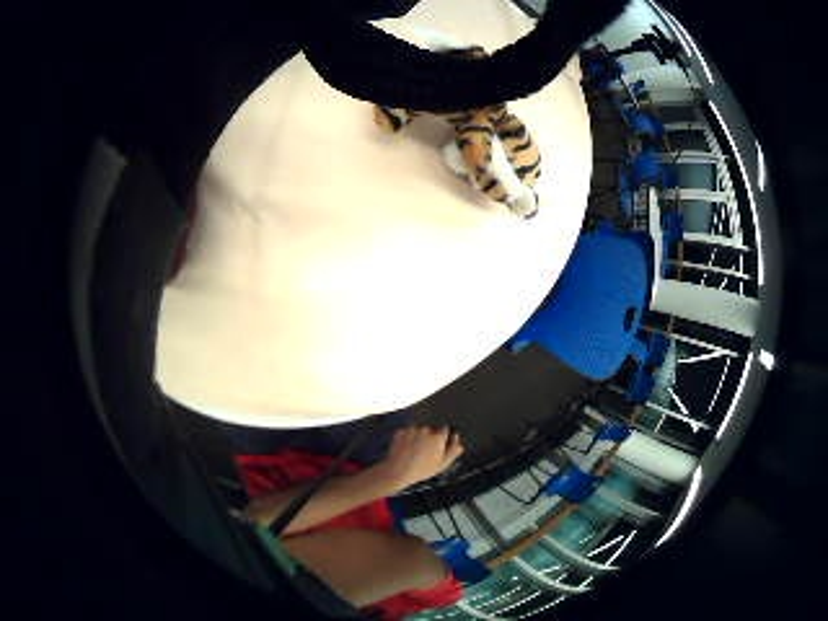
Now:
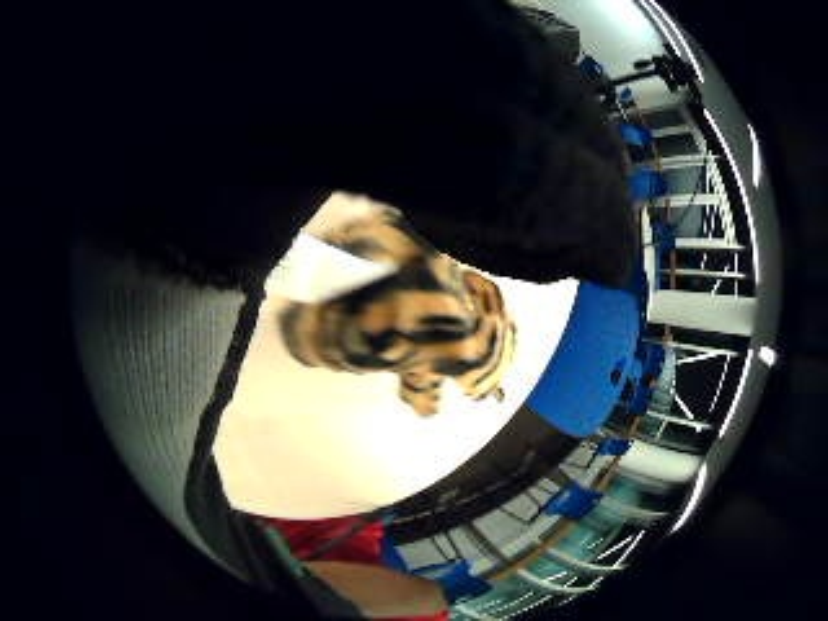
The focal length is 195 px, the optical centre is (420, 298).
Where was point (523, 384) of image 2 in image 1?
[543, 270]
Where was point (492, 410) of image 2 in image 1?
[517, 284]
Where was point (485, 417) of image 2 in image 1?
[510, 290]
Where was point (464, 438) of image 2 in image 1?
[492, 309]
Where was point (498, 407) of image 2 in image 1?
[521, 284]
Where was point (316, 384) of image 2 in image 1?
[364, 190]
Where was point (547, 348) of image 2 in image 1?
[560, 243]
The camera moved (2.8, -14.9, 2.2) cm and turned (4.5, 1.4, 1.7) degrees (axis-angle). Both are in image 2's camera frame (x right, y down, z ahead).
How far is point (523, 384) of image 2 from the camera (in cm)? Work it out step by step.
In image 1: (543, 270)
Lens distortion: too large to triangulate
Estimated depth ≈ 24.4 cm
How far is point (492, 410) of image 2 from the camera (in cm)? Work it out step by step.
In image 1: (517, 284)
Lens distortion: too large to triangulate
Estimated depth ≈ 22.4 cm
